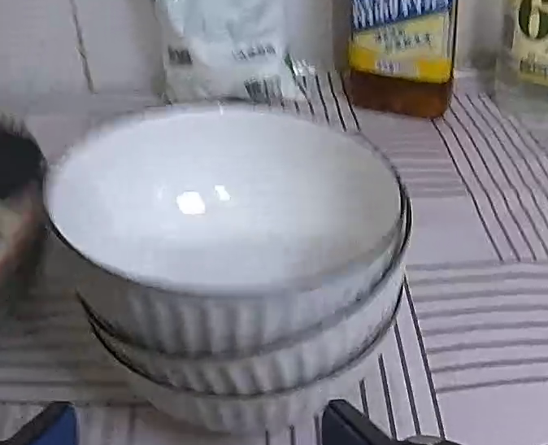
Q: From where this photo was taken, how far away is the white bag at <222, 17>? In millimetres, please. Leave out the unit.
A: 403
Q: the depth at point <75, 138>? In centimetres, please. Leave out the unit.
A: 41.8
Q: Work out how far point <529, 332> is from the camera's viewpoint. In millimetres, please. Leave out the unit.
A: 267
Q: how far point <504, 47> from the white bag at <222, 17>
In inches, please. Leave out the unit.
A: 8.2
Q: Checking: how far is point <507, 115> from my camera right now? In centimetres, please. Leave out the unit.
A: 44.1
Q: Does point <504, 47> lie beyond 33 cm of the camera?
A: Yes.
